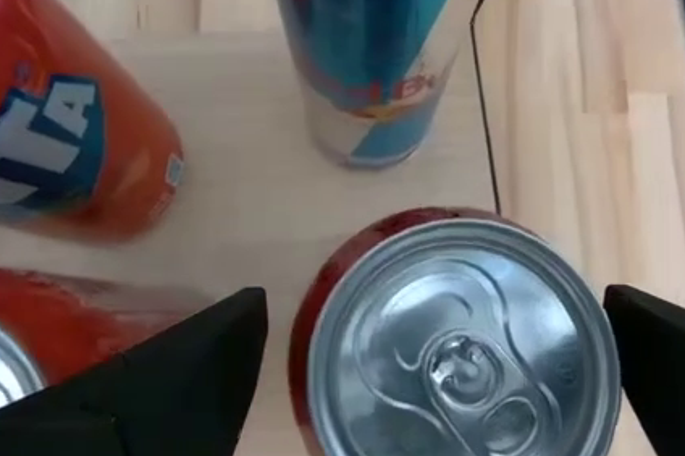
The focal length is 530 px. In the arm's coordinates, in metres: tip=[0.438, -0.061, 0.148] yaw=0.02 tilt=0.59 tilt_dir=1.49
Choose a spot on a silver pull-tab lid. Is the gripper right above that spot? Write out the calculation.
Silver pull-tab lid: pixel (451, 366)
Going straight down, the gripper lands at: (443, 303)
Offset right in the image ≈ -0.001 m
Offset up in the image ≈ -0.012 m
Image right, in the arm's axes = (cos(yaw), sin(yaw)) = (cos(0.02), sin(0.02)) = (1.000, 0.020)
Image up, in the arm's axes = (-sin(yaw), cos(yaw)) = (-0.020, 1.000)
Move = offset right · image right + offset up · image up = -0.001 · (1.000, 0.020) + (-0.012) · (-0.020, 1.000) = (-0.001, -0.012) m
New position = tip + move = (0.438, -0.061) + (-0.001, -0.012) = (0.437, -0.073) m
Distance to move = √((-0.001)² + (-0.012)²) = 0.012 m
Lined up (within 0.02 m)? 0.012 < 0.02, so yes
